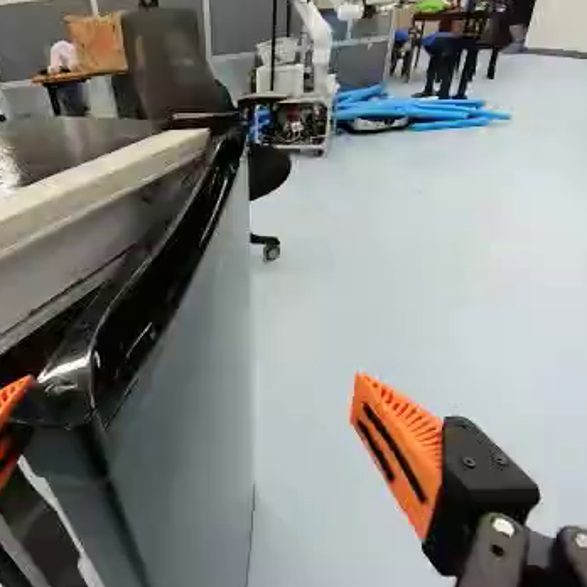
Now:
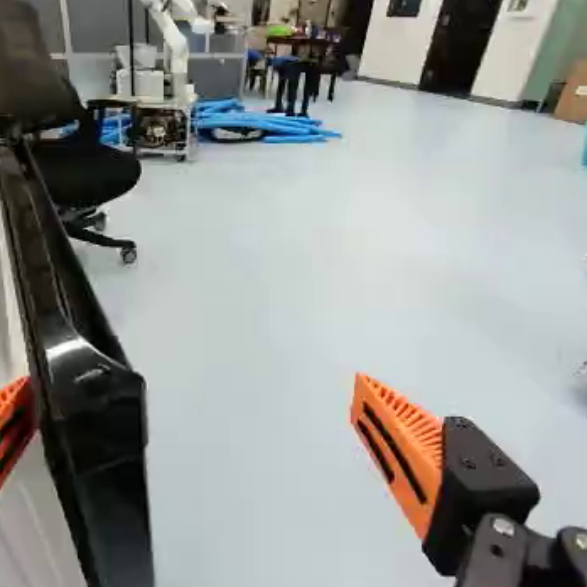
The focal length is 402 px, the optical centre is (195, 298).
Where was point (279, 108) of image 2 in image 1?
[429, 92]
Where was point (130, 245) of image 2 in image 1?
[274, 242]
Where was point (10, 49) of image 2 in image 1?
[173, 57]
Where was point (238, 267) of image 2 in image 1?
[391, 266]
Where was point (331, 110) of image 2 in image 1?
[493, 89]
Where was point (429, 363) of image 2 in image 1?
out of view
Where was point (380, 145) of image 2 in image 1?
[560, 127]
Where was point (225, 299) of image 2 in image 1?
[378, 300]
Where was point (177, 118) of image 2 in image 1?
[316, 111]
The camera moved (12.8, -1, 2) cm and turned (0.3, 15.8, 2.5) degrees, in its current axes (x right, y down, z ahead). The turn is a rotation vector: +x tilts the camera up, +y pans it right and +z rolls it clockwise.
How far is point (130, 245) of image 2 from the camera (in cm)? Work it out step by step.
Same point in image 1: (274, 242)
Lens distortion: small
With the camera's turn undone = (274, 242) rotated by (-0.3, -15.8, -2.5) degrees = (160, 244)
Disparity in x = 160 - 130 = 30 px
Pixels from centre = 160 - 195 = -35 px
Depth = (focal length * move right - pixels from centre * move ahead) / disparity = (402 * 12.8 - (-35) * 2) / 30 = (5145.6 - (-70)) / 30 = 5215.6 / 30 = 173.9 cm
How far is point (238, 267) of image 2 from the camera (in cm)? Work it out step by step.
Same point in image 1: (391, 266)
Lens distortion: small
With the camera's turn undone = (391, 266) rotated by (-0.3, -15.8, -2.5) degrees = (266, 265)
Disparity in x = 266 - 238 = 28 px
Pixels from centre = 266 - 195 = 71 px
Depth = (focal length * move right - pixels from centre * move ahead) / disparity = (402 * 12.8 - 71 * 2) / 28 = (5145.6 - 142) / 28 = 5003.6 / 28 = 178.7 cm
